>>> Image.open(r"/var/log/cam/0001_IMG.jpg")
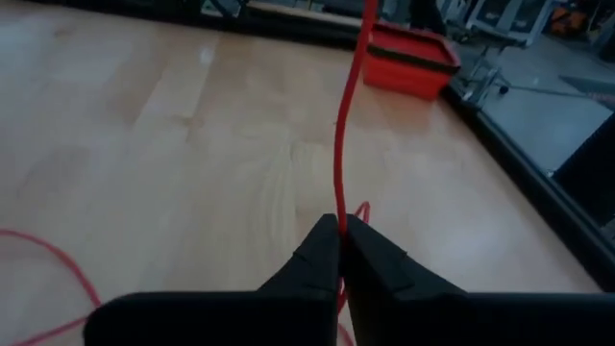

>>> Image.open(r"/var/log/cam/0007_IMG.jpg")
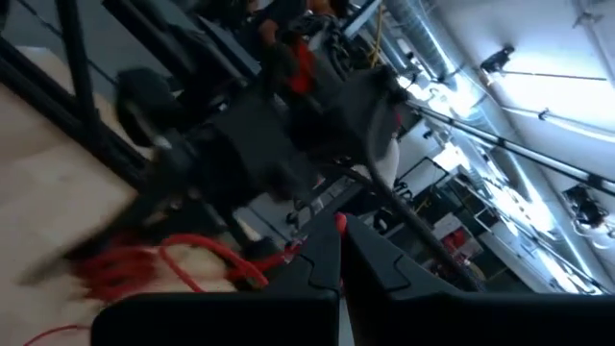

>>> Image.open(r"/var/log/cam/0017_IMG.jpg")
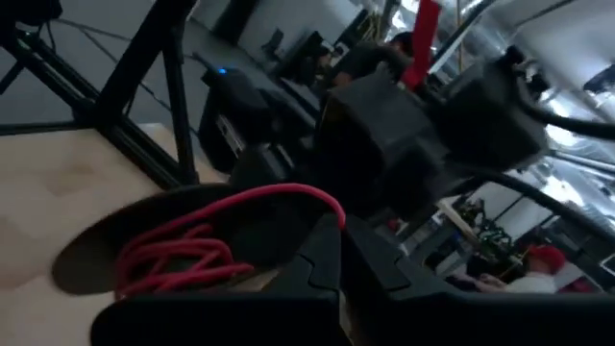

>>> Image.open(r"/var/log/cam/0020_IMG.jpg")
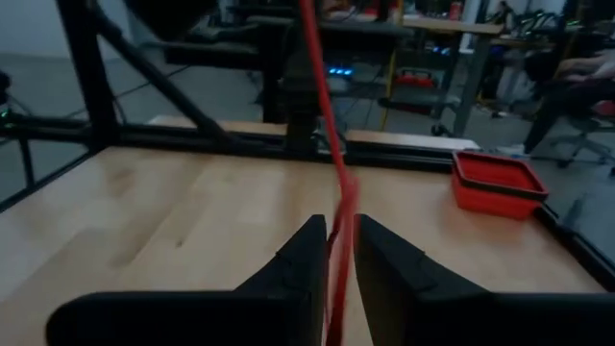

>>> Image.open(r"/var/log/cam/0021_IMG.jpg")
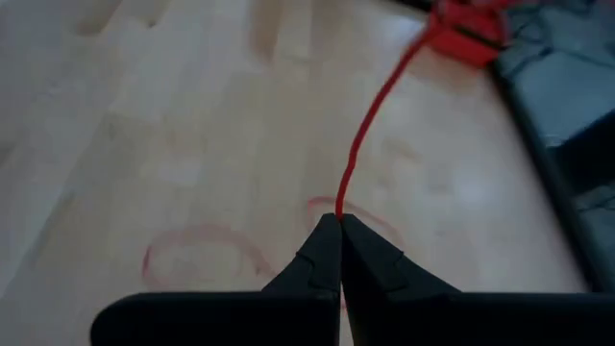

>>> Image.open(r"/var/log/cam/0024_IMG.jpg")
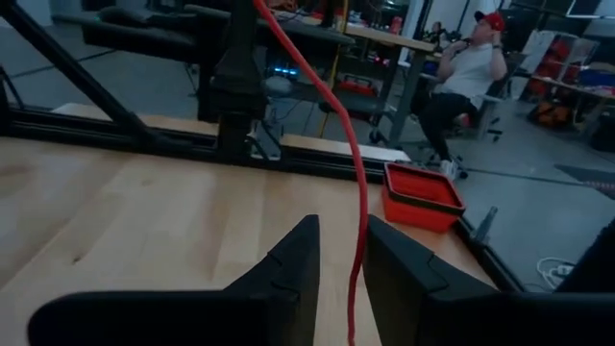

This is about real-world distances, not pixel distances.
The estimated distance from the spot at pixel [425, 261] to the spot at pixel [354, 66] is three hundred eight centimetres.
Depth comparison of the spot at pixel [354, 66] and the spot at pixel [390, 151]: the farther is the spot at pixel [354, 66].
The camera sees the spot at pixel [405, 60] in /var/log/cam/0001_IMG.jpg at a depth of thirty-six centimetres.
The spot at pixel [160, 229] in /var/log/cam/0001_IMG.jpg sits eighteen centimetres from the camera.
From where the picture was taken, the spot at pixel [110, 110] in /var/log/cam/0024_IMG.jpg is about forty-eight centimetres away.
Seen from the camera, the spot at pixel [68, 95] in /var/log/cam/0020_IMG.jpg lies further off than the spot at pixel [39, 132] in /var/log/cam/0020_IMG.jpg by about two hundred forty centimetres.
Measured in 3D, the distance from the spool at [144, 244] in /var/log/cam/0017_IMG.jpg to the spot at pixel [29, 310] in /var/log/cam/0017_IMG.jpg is twenty-eight centimetres.
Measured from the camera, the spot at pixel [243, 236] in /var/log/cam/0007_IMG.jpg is twenty-three centimetres away.
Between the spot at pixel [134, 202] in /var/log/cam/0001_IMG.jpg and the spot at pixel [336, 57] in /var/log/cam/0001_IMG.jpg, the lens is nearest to the spot at pixel [134, 202] in /var/log/cam/0001_IMG.jpg.
